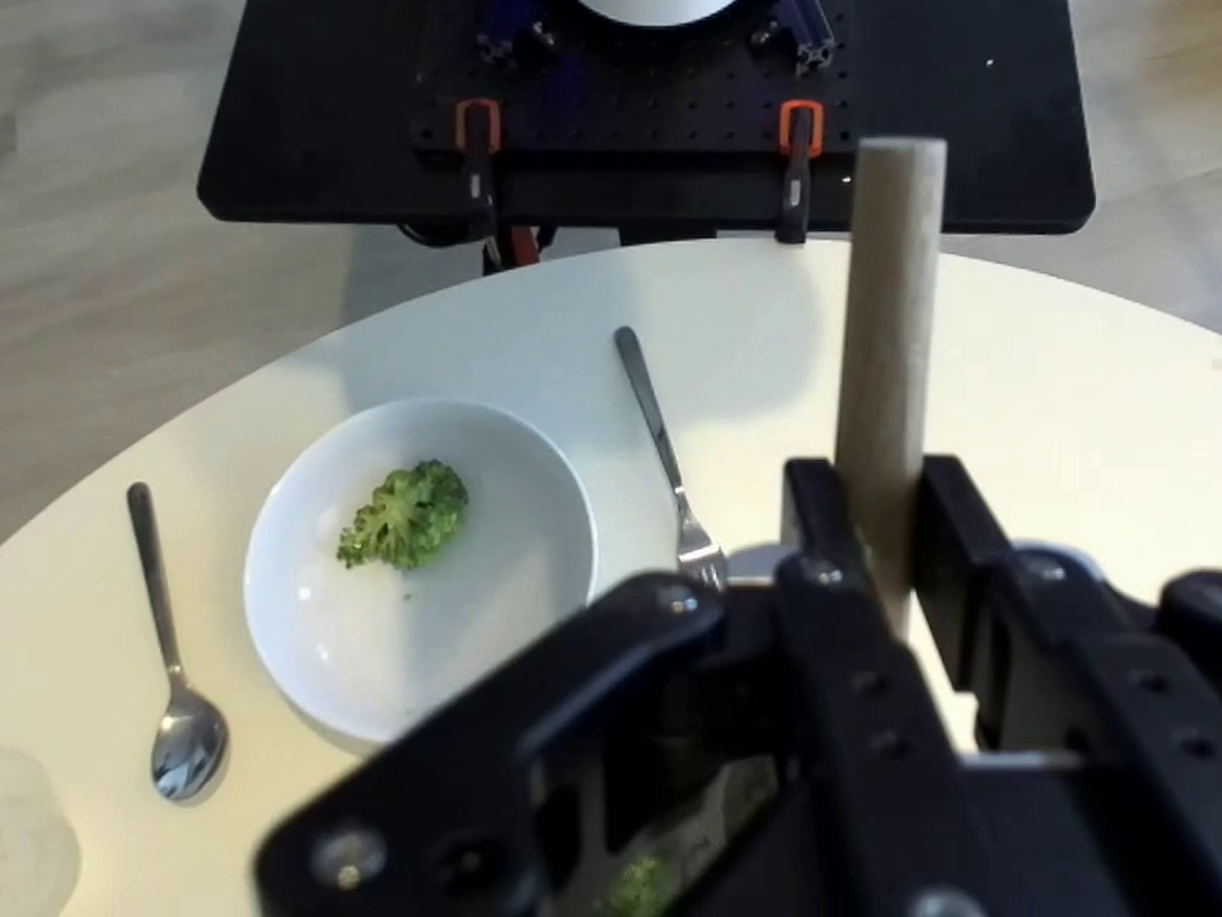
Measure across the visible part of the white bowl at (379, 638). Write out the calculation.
Actual span ~ 17.8 cm
Opposite edges: (260, 655), (555, 449)
Span in pixels = sqrt((555 - 260)**2 + (655 - 449)**2) = 360 px
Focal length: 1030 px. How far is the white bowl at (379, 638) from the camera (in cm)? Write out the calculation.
Depth = focal length * actual span / span in pixels = 1030 * 17.8 / 360 = 50.9 cm
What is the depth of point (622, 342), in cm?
62.4
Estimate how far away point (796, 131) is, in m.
0.676
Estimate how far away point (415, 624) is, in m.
0.552
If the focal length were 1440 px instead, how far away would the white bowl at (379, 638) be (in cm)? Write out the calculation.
Depth = focal length * actual span / span in pixels = 1440 * 17.8 / 360 = 71.2 cm
